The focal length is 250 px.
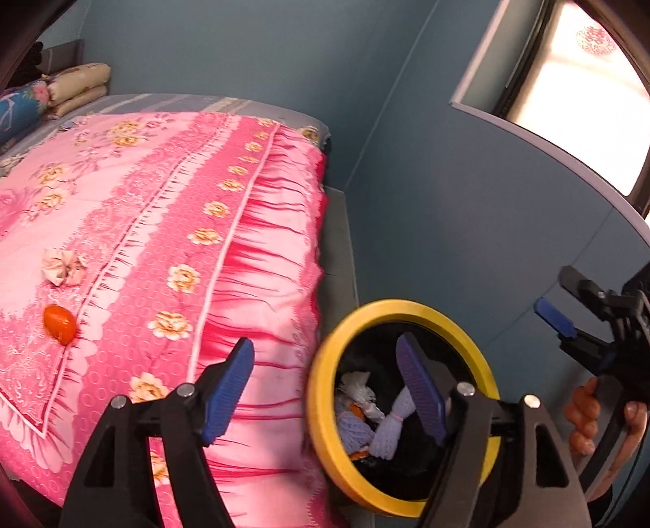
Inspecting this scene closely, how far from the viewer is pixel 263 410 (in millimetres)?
235

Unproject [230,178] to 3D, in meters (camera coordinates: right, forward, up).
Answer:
(-0.215, 0.507, 0.222)

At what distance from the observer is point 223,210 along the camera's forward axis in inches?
17.16

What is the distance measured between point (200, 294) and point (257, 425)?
18.5 cm

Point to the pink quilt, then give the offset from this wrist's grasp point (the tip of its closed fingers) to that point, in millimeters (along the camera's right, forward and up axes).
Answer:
(163, 244), offset (-260, 208, 86)

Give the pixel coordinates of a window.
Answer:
[577,81]

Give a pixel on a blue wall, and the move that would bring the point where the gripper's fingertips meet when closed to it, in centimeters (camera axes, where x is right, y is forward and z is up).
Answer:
(447,203), offset (34.6, 49.4, 24.0)

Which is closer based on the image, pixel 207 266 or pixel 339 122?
pixel 207 266

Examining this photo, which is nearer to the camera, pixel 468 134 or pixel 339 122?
pixel 468 134

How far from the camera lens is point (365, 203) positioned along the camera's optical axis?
1296 mm

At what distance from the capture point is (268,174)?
566 millimetres

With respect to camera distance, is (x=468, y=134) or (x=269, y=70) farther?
(x=269, y=70)

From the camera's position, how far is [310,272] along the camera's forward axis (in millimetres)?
442

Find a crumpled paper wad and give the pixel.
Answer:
[64, 266]

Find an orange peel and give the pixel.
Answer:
[60, 324]

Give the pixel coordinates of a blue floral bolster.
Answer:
(20, 108)

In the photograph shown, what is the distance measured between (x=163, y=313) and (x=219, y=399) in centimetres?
25.4

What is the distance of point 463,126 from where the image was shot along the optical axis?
0.575m

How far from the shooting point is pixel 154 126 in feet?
1.981

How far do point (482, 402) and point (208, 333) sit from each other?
0.286m

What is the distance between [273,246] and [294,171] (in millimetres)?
297

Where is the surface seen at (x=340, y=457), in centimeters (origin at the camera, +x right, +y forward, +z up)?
(1.3, 16.9, -15.2)

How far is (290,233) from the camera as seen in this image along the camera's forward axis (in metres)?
0.454
